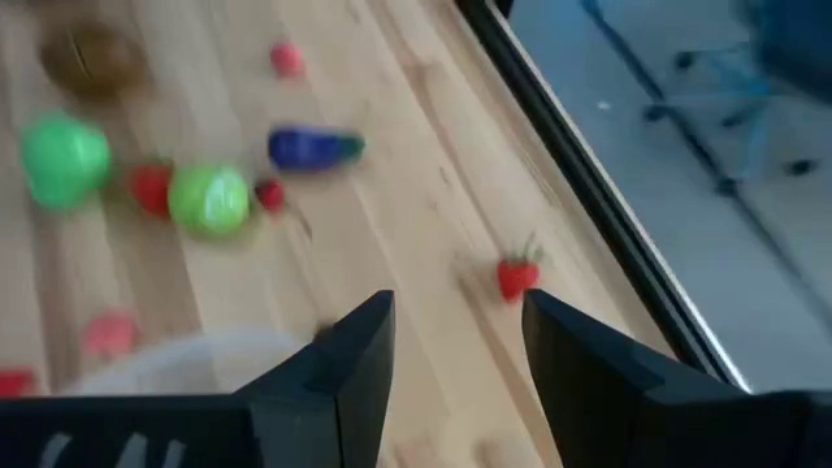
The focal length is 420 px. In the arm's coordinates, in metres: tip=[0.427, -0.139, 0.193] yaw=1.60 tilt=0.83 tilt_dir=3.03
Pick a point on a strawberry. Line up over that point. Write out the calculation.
Strawberry: pixel (516, 276)
Where the gripper would land: (391, 394)
Error right in the picture ≈ 0.093 m
Error up in the picture ≈ 0.086 m
Picture right, in the arm's axes = (cos(yaw), sin(yaw)) = (cos(1.60), sin(1.60)) = (-0.029, 1.000)
Picture up, in the arm's axes = (-sin(yaw), cos(yaw)) = (-1.000, -0.029)
Move = error right × picture right + error up × picture up = 0.093 × (-0.029, 1.000) + 0.086 × (-1.000, -0.029) = (-0.089, 0.091) m
New position = tip + move = (0.427, -0.139) + (-0.089, 0.091) = (0.338, -0.048) m
Distance to move = √((-0.089)² + 0.091²) = 0.127 m
Lined up to begin with (within 0.02 m)? 0.127 ≥ 0.02, so no
